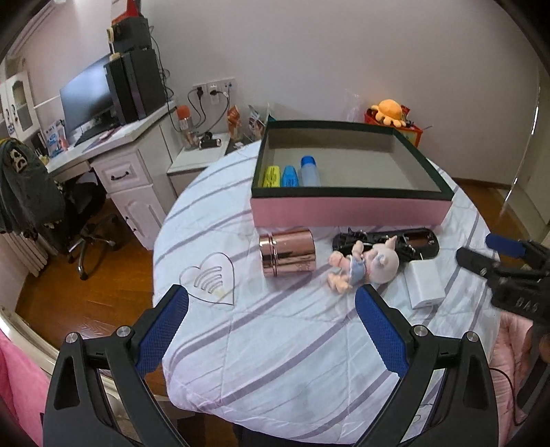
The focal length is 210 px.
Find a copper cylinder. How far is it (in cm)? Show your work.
Position in the image: (289, 252)
Edges: (261, 256), (315, 249)
Apparent size = √((315 − 261)² + (256 − 249)²) = 54 px
Actual size ≈ 5.1 cm
Depth = focal length × actual size ÷ apparent size = 210 × 5.1 ÷ 54 = 19.8 cm
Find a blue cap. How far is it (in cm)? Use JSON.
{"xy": [306, 160], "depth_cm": 32.7}
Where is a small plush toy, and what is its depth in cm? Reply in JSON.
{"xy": [390, 112], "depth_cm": 90.9}
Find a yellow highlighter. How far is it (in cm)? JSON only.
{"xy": [272, 179], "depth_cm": 31.6}
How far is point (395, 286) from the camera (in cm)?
19.6
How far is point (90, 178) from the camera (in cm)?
103.2
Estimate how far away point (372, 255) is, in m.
0.186
